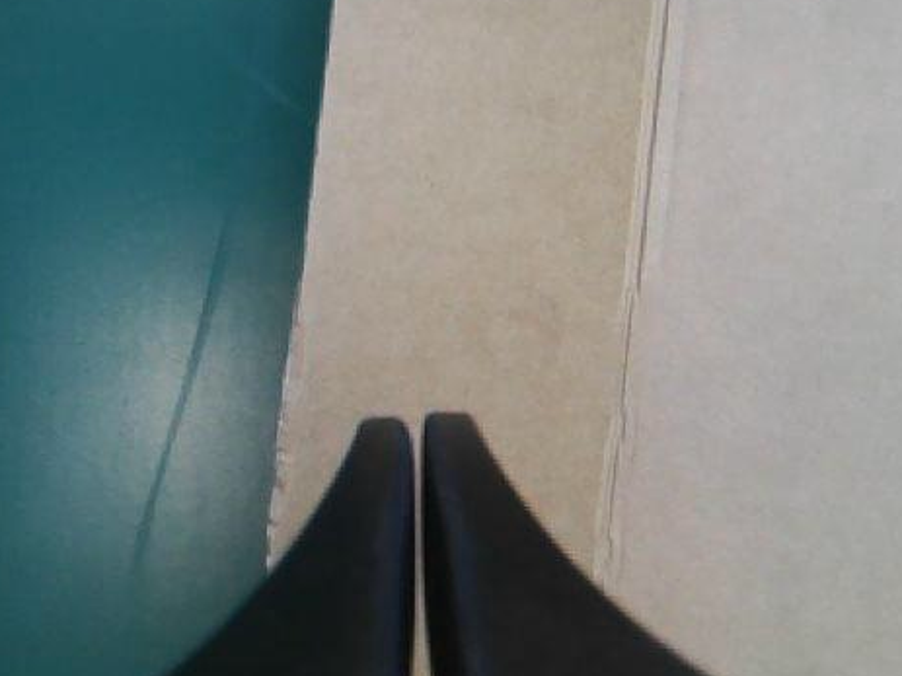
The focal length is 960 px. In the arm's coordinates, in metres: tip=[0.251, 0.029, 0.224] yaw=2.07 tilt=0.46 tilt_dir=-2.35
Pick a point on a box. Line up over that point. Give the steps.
Box: pixel (491, 168)
Going straight down, the gripper lands at: (488, 389)
Gap right in the image ≈ 0.003 m
Gap up in the image ≈ 0.060 m
Image right, in the arm's axes = (cos(yaw), sin(yaw)) = (cos(2.07), sin(2.07)) = (-0.479, 0.878)
Image up, in the arm's axes = (-sin(yaw), cos(yaw)) = (-0.878, -0.479)
Move = gap right × image right + gap up × image up = 0.003 × (-0.479, 0.878) + 0.060 × (-0.878, -0.479) = (-0.054, -0.026) m
Goal = tip + move = (0.251, 0.029) + (-0.054, -0.026) = (0.197, 0.003) m
Length of the move = √((-0.054)² + (-0.026)²) = 0.060 m
Lined up before moving (within 0.02 m)? 0.060 ≥ 0.02, so no
